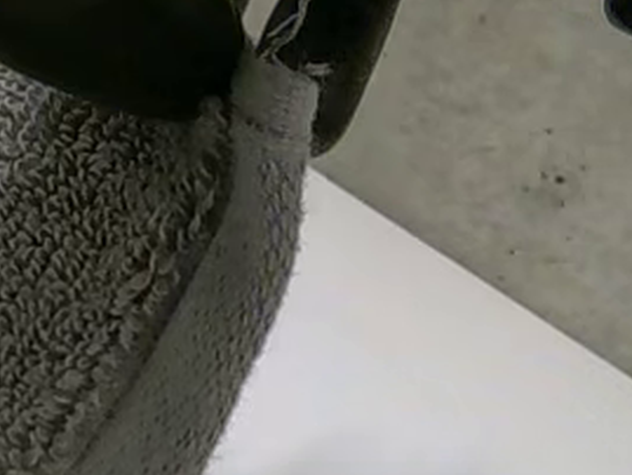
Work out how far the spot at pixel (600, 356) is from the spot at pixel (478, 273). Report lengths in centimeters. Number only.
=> 8.7
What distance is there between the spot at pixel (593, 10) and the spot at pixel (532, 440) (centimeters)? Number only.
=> 24.8
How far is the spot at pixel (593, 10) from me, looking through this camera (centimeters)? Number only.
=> 53.6
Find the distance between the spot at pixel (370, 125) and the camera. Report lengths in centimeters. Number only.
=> 61.2
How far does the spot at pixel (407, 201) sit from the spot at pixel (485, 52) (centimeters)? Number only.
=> 10.5
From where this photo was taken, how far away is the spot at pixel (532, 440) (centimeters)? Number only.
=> 46.1
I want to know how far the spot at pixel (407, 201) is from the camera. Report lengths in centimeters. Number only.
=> 60.4
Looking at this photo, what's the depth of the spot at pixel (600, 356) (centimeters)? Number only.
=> 55.3
